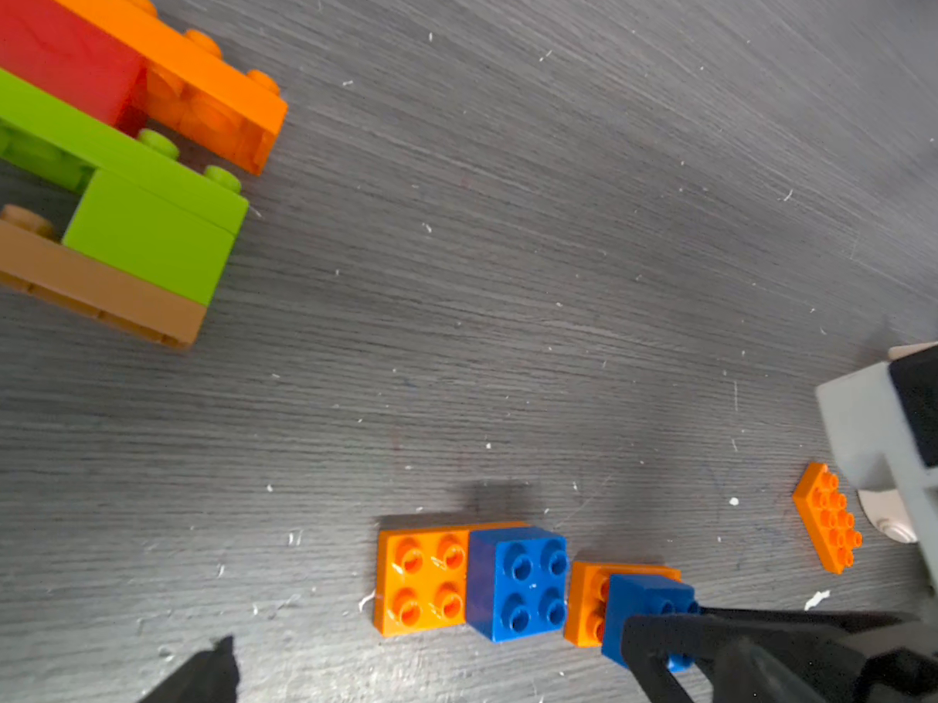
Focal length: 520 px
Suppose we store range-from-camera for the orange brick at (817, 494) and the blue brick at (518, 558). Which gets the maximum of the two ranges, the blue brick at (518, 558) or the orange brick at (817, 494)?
the orange brick
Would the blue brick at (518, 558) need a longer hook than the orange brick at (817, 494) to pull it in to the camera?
no
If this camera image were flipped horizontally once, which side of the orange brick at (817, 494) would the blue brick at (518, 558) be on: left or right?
right
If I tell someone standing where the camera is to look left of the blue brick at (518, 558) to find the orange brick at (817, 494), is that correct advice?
no
